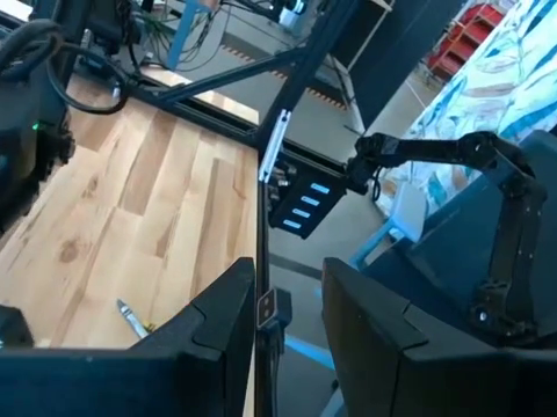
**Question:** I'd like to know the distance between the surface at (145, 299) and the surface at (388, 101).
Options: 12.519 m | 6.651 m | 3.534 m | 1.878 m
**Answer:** 3.534 m

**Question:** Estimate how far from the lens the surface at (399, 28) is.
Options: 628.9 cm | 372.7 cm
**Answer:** 372.7 cm

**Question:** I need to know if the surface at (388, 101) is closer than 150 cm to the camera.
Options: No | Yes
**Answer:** No

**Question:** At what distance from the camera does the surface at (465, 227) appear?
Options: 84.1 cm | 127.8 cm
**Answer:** 127.8 cm

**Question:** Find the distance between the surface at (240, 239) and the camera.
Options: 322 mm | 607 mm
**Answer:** 607 mm

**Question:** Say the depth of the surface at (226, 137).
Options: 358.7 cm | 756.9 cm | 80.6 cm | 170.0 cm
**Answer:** 80.6 cm

